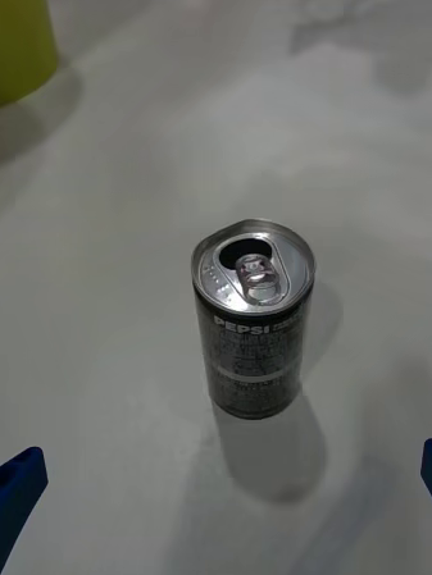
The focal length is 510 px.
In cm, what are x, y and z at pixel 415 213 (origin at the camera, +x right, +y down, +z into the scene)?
(15.0, -5.6, 37.4)

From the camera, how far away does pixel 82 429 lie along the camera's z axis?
0.924 feet

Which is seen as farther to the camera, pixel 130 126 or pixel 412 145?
pixel 130 126

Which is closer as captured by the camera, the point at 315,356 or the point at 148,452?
the point at 148,452

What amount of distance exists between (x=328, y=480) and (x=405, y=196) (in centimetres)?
23.3

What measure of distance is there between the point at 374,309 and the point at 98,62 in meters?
0.397

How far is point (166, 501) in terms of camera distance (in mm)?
254

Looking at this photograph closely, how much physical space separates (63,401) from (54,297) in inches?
3.14

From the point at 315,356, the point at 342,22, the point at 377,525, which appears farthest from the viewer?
the point at 342,22

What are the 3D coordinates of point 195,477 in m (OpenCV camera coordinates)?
(-0.011, 0.100, 0.260)

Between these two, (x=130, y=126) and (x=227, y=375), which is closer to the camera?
(x=227, y=375)

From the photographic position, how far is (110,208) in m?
0.396

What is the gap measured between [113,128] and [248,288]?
30.8 centimetres

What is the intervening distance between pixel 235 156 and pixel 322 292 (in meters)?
0.157

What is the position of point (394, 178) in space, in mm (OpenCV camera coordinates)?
(143, -87, 401)

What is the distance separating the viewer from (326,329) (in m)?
0.314

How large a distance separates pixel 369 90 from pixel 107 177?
0.861 feet

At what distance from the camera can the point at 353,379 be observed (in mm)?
290

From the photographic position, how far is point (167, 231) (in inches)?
14.83

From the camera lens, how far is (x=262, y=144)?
437 mm

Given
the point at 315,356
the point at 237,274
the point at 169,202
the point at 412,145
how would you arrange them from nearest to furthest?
the point at 237,274
the point at 315,356
the point at 169,202
the point at 412,145

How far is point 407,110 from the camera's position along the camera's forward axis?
0.458m

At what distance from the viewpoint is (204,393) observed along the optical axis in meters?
0.291
